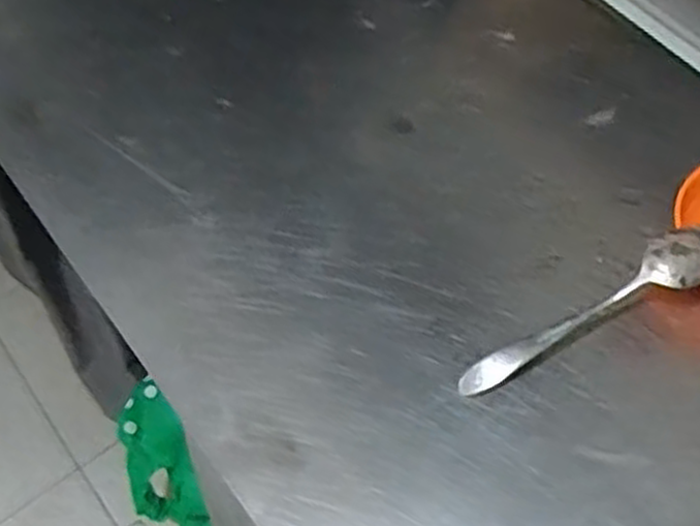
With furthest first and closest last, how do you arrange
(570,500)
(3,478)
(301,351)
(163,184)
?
1. (3,478)
2. (163,184)
3. (301,351)
4. (570,500)

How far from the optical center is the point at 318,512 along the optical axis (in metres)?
0.503

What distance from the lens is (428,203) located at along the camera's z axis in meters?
0.622

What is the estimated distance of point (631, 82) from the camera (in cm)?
66.2

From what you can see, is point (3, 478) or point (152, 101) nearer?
point (152, 101)

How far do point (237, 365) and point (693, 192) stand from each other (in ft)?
1.083

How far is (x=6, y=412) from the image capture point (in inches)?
59.46

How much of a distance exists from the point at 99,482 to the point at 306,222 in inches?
35.76

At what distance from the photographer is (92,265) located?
58.3cm

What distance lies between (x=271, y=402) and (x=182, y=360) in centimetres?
6.5

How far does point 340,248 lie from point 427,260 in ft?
0.212

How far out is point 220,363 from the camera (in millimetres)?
545

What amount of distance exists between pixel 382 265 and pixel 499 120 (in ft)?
0.511

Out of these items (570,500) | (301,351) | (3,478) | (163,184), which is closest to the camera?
(570,500)

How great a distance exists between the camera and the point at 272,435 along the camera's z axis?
0.529 m

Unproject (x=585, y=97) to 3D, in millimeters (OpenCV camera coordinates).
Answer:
(185, -129, 661)

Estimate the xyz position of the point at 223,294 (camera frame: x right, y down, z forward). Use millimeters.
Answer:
(-88, 22, 572)

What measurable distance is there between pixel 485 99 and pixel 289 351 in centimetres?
26.2

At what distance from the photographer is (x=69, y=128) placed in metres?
0.660

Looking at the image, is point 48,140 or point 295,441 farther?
point 48,140

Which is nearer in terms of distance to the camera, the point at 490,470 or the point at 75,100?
the point at 490,470

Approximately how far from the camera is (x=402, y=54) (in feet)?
2.271

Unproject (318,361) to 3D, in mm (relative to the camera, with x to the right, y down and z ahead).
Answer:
(-22, 67, 556)
